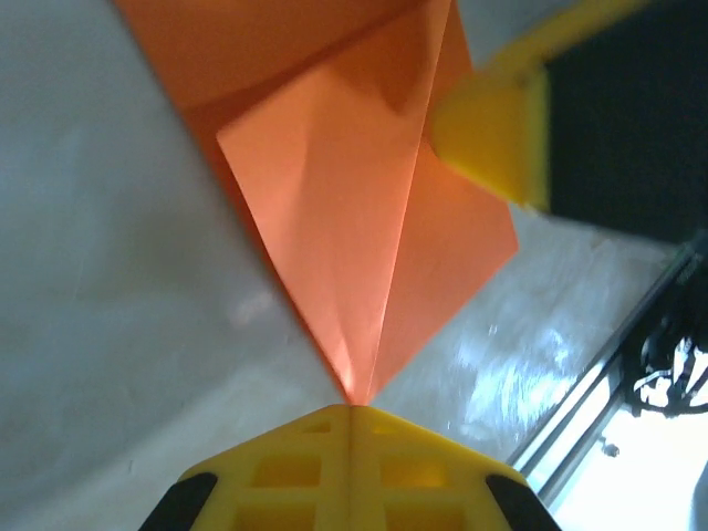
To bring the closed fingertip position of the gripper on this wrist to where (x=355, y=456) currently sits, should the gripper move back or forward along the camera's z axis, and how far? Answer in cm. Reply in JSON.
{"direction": "back", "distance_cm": 2.4}

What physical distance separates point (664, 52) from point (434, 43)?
0.222 feet

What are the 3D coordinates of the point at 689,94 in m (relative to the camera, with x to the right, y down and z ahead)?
(0.066, -0.033, 0.082)

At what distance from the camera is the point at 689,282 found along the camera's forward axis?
311 mm

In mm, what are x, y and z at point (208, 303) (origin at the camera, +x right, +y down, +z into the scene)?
(-33, 8, 105)

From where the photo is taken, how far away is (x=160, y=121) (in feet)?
0.301

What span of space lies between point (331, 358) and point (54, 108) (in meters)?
0.090

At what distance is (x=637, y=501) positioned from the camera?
35.0cm

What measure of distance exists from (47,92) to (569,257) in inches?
8.30

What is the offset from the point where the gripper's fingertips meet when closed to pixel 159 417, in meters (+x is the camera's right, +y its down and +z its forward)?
(-0.045, 0.001, 0.009)

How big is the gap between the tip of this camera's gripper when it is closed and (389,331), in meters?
0.053

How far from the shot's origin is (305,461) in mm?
72

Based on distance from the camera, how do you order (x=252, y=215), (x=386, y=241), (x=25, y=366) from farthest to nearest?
(x=386, y=241) > (x=252, y=215) > (x=25, y=366)

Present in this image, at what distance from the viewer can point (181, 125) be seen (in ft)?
0.309

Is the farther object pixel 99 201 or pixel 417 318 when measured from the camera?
pixel 417 318

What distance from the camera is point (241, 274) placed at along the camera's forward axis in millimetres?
109

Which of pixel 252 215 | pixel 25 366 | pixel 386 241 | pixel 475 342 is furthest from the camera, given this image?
pixel 475 342

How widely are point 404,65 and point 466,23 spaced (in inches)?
1.31

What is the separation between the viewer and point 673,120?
86 millimetres

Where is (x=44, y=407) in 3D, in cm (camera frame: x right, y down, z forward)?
(-6.2, 2.8, 8.8)

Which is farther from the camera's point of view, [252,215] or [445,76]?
[445,76]

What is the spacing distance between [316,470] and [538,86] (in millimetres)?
87

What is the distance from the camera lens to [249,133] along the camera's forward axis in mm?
102

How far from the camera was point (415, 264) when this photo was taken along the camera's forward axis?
144 millimetres

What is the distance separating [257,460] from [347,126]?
86mm

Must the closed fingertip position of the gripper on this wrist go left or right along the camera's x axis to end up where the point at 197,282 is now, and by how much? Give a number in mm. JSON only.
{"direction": "left", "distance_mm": 36}
